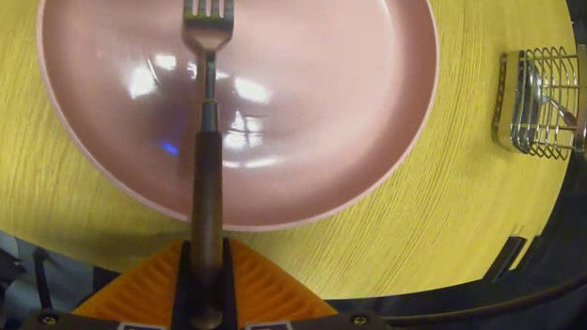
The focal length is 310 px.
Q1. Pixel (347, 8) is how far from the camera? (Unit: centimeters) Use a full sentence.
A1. From where the picture was taken, pixel (347, 8) is about 15.8 cm away.

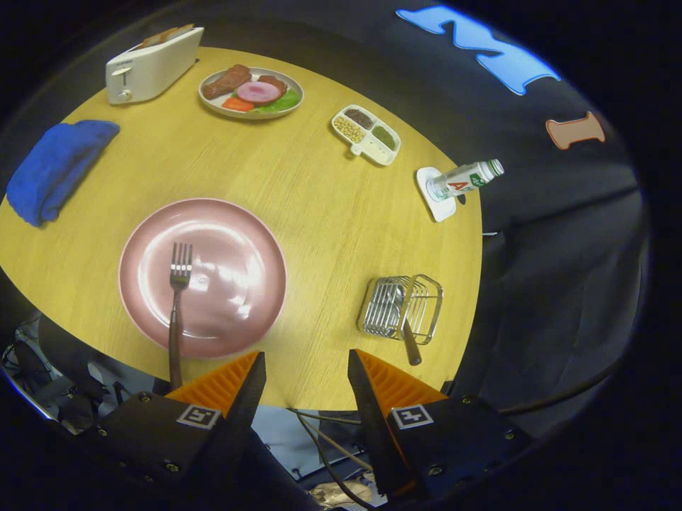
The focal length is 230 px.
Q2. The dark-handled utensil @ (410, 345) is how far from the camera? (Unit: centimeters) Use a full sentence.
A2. From where the picture was taken, the dark-handled utensil @ (410, 345) is about 24.0 cm away.

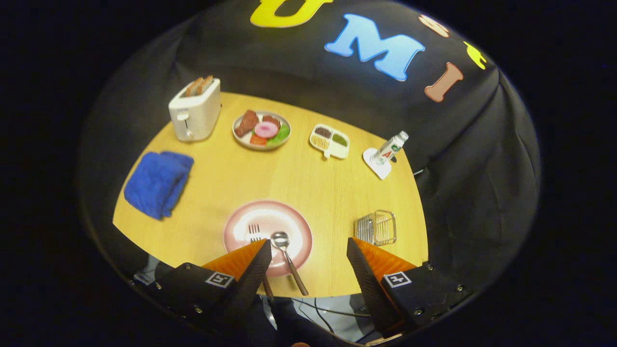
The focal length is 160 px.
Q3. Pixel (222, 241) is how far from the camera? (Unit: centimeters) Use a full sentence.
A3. From where the picture was taken, pixel (222, 241) is about 29.0 cm away.

